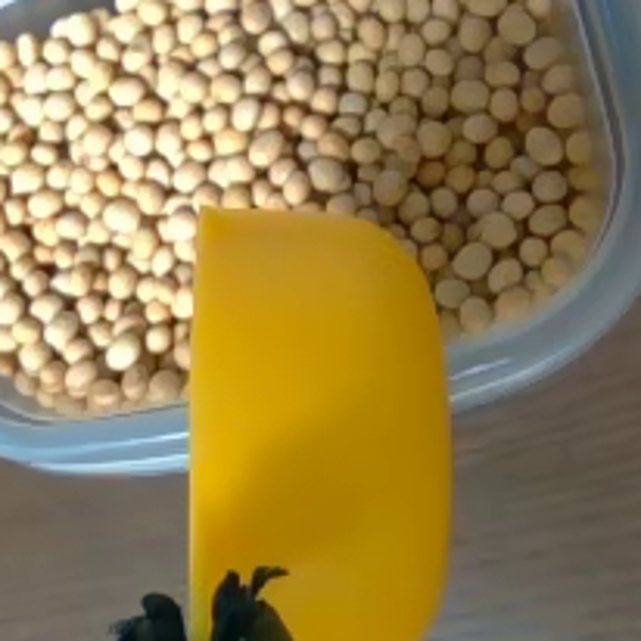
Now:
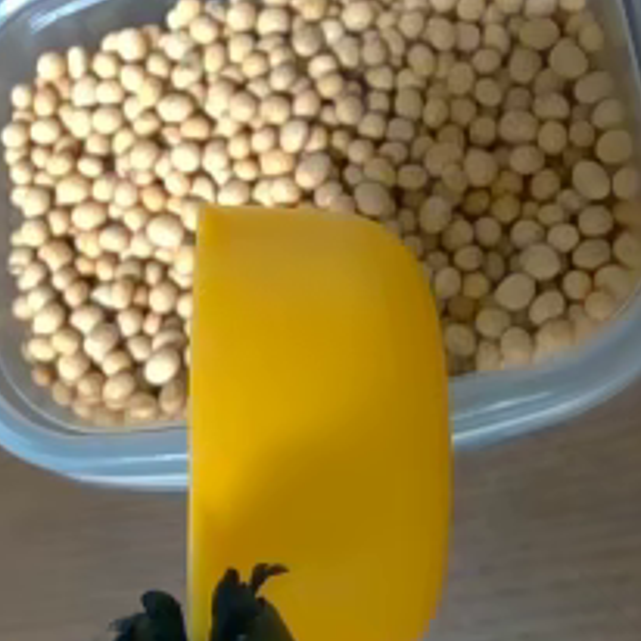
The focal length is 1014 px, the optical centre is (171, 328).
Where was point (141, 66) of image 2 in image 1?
[91, 51]
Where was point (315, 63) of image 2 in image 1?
[265, 40]
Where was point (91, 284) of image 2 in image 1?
[50, 273]
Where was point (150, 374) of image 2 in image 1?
[112, 361]
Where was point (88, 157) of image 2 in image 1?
[42, 145]
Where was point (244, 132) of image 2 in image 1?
[196, 112]
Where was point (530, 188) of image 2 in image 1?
[484, 156]
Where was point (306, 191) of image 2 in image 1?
[260, 169]
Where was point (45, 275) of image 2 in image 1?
[3, 266]
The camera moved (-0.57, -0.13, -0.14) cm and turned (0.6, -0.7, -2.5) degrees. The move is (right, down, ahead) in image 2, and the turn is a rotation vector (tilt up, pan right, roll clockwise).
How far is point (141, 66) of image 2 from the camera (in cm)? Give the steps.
Same point in image 1: (91, 51)
Lens distortion: small
Without the rotation = (91, 51) rotated by (-0.6, 0.7, 2.5) degrees = (116, 60)
Shift in x = 116 - 141 = -25 px
Pixels from centre = 116 - 171 = -55 px
Depth = (focal length * move right - pixels from centre * move ahead) / shift = (1014 * (-0.57) - (-55) * (-0.14)) / (-25) = (-577.98 - 7.7) / (-25) = -585.68 / (-25) = 23.4 cm
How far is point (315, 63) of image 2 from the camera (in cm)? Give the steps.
Same point in image 1: (265, 40)
Lens distortion: small
Without the rotation = (265, 40) rotated by (-0.6, 0.7, 2.5) degrees = (289, 56)
Shift in x = 289 - 315 = -26 px
Pixels from centre = 289 - 171 = 118 px
Depth = (focal length * move right - pixels from centre * move ahead) / shift = (1014 * (-0.57) - 118 * (-0.14)) / (-26) = (-577.98 - (-16.52)) / (-26) = -561.46 / (-26) = 21.6 cm
